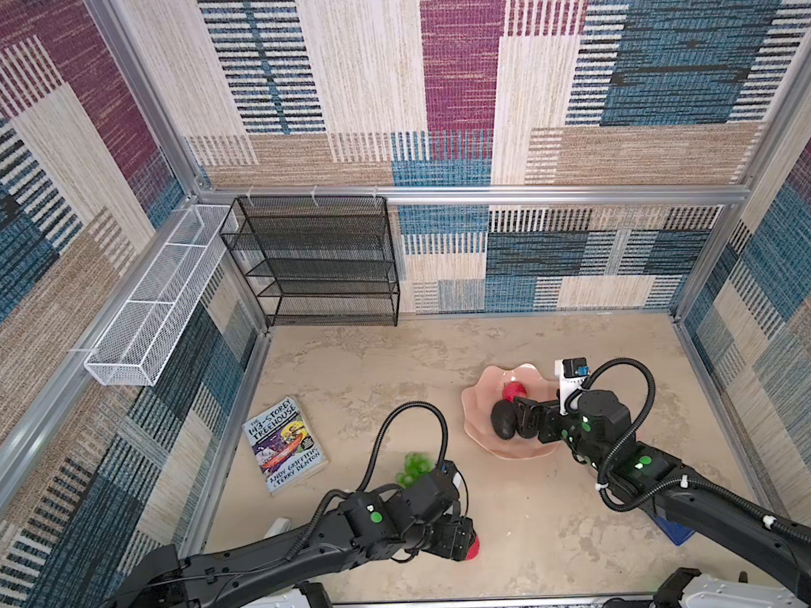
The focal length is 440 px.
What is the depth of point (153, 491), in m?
0.820
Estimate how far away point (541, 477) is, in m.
0.926
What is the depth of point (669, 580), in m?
0.691
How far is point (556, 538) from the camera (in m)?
0.854
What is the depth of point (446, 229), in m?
1.066
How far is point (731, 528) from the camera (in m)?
0.496
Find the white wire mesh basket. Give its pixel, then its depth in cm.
(135, 346), 71.8 cm
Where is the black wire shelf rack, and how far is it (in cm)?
(310, 261), 112.9 cm
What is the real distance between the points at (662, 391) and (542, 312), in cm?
39.5
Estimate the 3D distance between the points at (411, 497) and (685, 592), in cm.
42.9
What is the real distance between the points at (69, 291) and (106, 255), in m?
0.101
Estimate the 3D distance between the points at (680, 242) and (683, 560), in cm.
74.1
